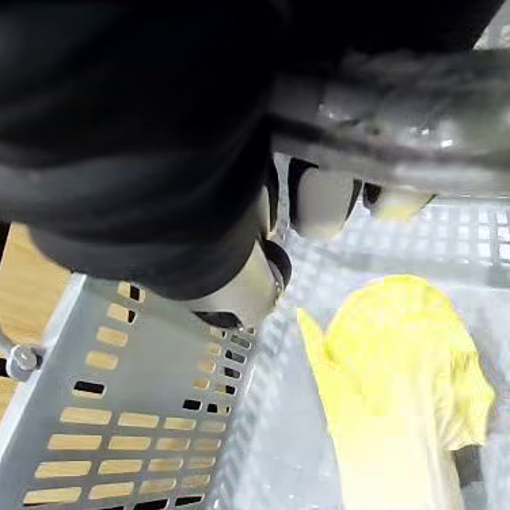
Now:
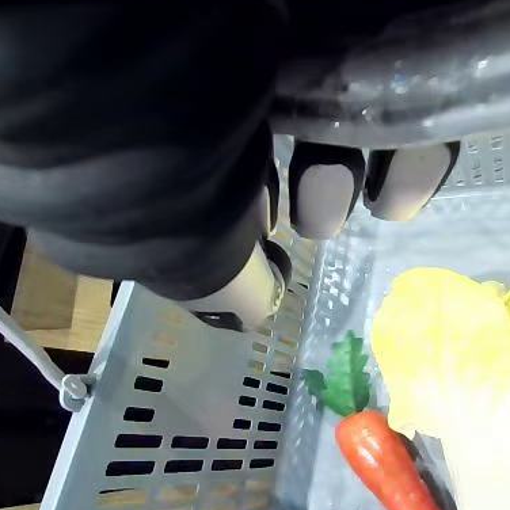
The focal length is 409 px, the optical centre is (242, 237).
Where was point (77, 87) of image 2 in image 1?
on the gripper
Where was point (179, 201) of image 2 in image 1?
on the gripper
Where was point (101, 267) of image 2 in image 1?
on the gripper
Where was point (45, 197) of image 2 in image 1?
on the gripper
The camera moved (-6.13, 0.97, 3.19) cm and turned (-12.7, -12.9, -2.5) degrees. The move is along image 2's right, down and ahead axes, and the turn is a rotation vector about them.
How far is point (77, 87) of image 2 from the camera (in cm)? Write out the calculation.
In image 1: it moves with the camera, so can't triangulate
Depth by eye ~ 4.5 cm
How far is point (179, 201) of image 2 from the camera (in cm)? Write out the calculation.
In image 1: it moves with the camera, so can't triangulate
Depth by eye ~ 6.0 cm
